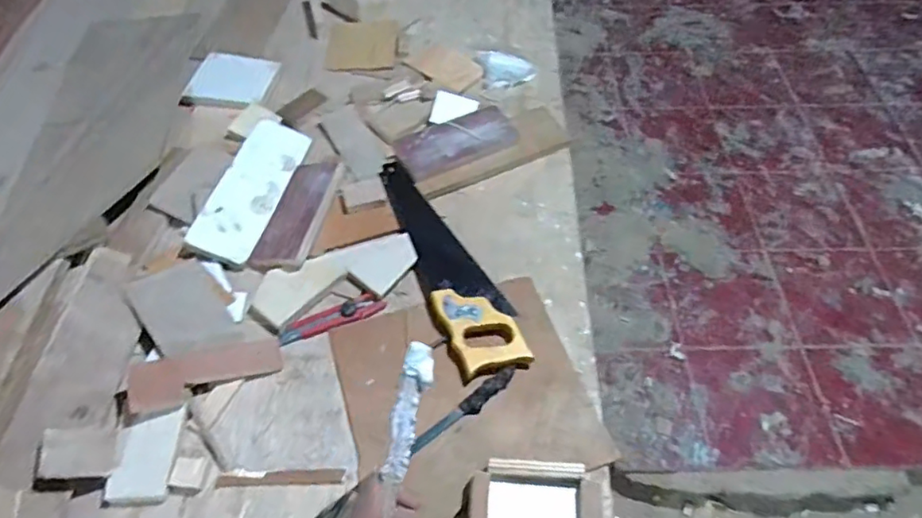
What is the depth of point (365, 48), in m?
1.20
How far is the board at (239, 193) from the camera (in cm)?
94.9
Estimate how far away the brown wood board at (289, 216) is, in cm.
92.1
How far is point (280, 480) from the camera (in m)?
0.71
